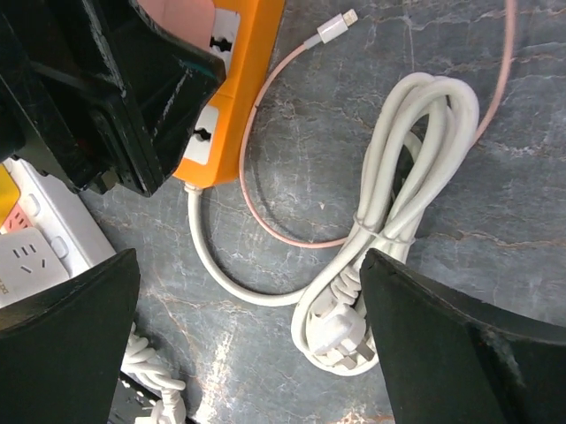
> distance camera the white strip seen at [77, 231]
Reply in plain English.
I'd say 286 millimeters.
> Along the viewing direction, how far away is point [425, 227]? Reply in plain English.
Its depth is about 215 millimeters.
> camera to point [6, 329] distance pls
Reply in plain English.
70 millimeters.
